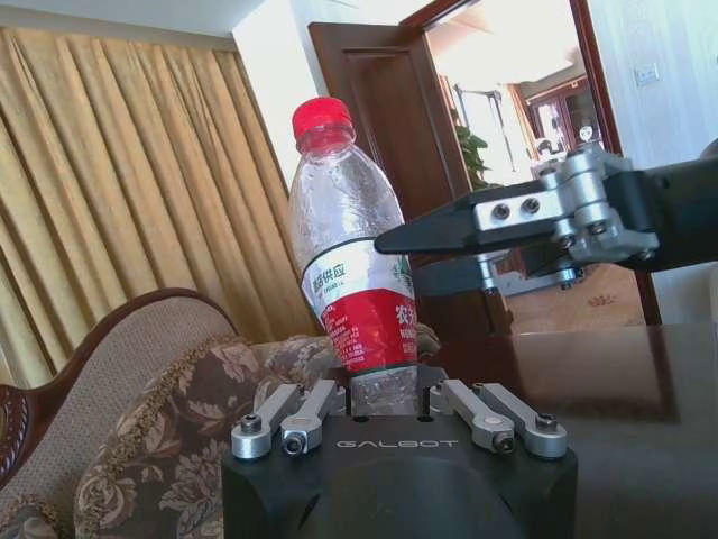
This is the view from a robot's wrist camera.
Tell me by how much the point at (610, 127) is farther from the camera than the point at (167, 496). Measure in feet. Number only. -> 2.9
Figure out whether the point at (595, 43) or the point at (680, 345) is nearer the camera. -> point at (680, 345)
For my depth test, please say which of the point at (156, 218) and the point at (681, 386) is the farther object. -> point at (156, 218)
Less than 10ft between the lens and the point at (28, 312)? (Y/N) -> Y
